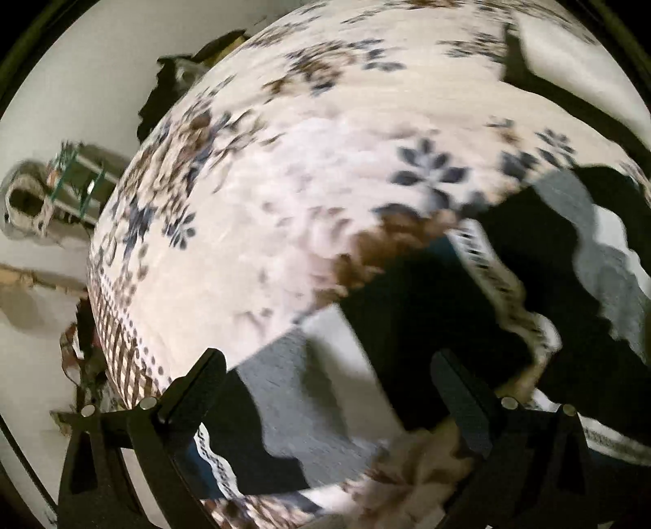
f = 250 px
Of the spot at pixel [248, 226] and the spot at pixel [335, 61], the one sitting further away is the spot at pixel [335, 61].
Of the spot at pixel [216, 81] and the spot at pixel [271, 389], the more remote from the camera is the spot at pixel [216, 81].
The segment joining the spot at pixel [216, 81] and the spot at pixel [335, 61] has a length of 32 centimeters.
Of the spot at pixel [481, 298] and the spot at pixel [222, 146], the camera is farther from the spot at pixel [222, 146].
The spot at pixel [252, 66] lies at roughly 38 centimeters from the camera.
The spot at pixel [252, 66] lies at a distance from the spot at pixel [271, 389] of about 58 centimeters.
The 3D distance between the spot at pixel [222, 146] and the spot at pixel [248, 226] comes to 16 centimeters.
